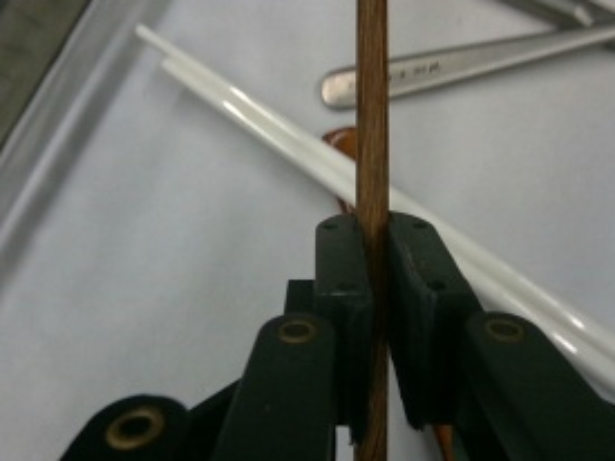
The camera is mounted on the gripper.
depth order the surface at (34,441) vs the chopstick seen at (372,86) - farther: the surface at (34,441)
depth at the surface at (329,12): 16.1 centimetres
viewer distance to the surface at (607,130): 15.3 centimetres
